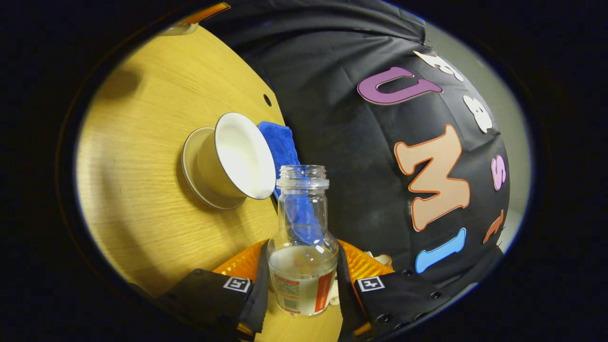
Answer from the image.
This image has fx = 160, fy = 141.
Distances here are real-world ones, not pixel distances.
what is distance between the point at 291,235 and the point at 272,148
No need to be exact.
295mm
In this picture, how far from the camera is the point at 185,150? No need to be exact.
83mm
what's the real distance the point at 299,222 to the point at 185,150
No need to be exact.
102mm
